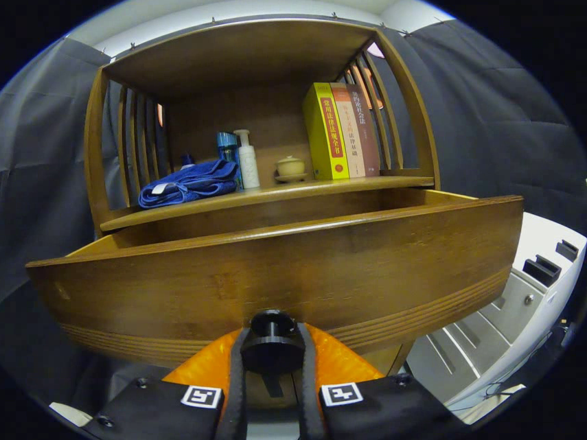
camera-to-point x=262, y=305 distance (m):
0.141
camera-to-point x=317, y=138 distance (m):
0.537
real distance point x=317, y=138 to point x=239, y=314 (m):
0.515
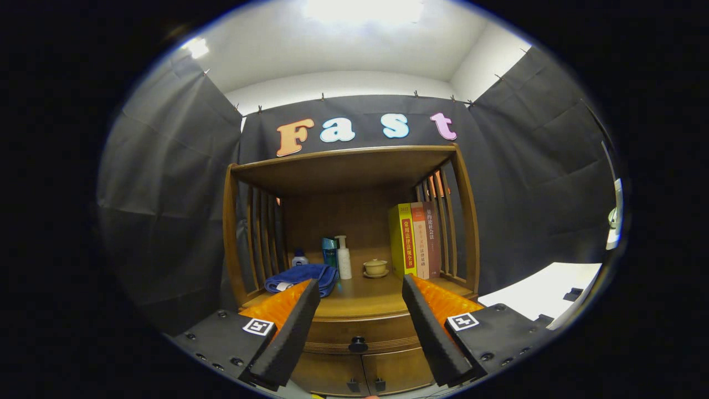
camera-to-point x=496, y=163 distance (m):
1.100
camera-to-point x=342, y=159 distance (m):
0.405
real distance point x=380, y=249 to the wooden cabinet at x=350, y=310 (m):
0.372
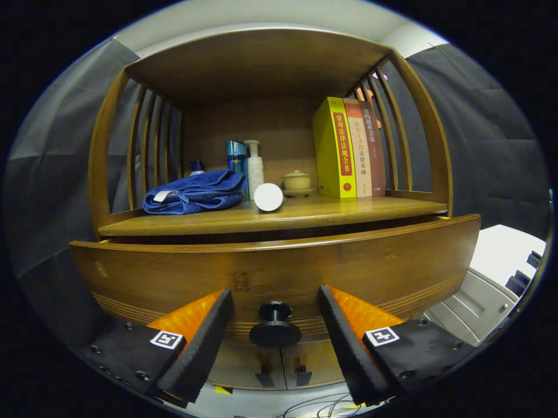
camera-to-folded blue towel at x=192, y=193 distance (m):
0.307
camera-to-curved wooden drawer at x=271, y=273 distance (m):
0.142
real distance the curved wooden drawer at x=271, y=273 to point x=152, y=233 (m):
0.175
